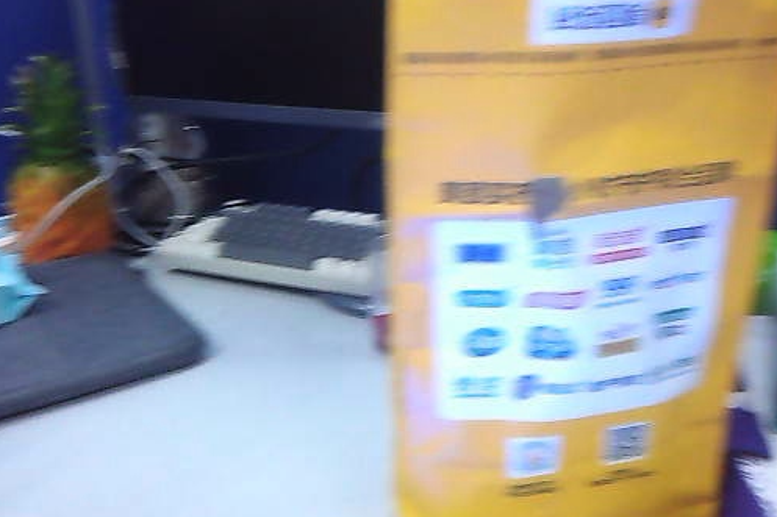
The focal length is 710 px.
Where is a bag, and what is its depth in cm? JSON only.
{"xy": [585, 133], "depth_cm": 24.9}
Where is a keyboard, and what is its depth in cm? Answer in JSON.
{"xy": [266, 242], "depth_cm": 75.2}
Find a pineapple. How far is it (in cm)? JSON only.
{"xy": [53, 164], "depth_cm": 74.6}
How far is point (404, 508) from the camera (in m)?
0.33
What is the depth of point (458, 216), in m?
0.26
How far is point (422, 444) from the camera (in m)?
0.30
